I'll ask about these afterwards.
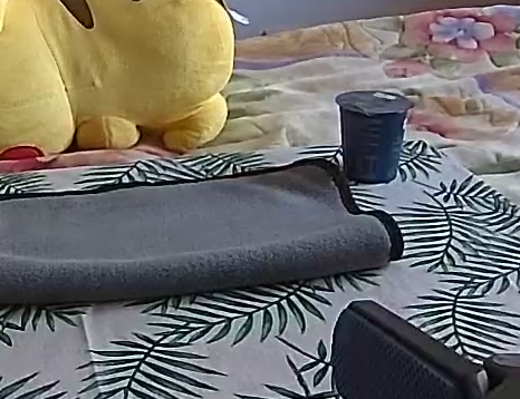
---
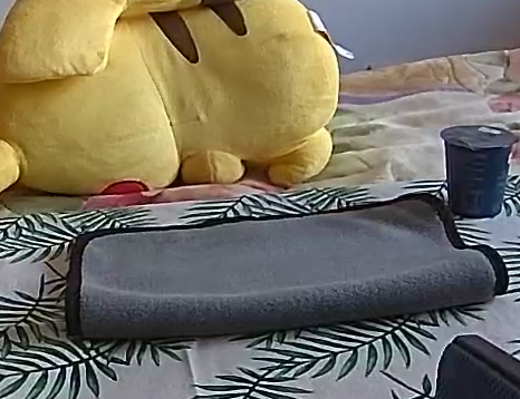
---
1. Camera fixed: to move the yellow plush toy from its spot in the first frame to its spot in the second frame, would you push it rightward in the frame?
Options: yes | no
yes
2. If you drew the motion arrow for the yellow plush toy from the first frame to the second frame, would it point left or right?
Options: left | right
right
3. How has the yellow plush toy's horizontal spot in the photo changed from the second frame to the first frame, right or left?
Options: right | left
left
